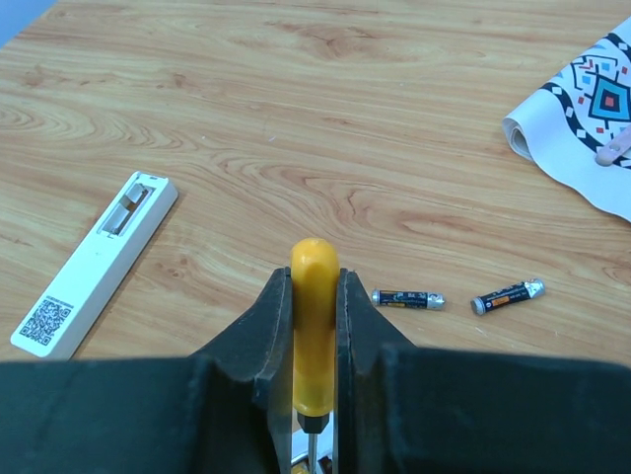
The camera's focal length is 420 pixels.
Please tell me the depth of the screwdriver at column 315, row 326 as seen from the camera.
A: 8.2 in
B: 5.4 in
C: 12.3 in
B
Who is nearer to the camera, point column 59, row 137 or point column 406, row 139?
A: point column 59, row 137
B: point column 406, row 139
B
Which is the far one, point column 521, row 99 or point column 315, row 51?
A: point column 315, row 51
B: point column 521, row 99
A
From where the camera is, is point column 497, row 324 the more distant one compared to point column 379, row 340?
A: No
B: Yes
B
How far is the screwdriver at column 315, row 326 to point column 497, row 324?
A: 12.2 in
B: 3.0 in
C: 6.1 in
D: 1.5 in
C
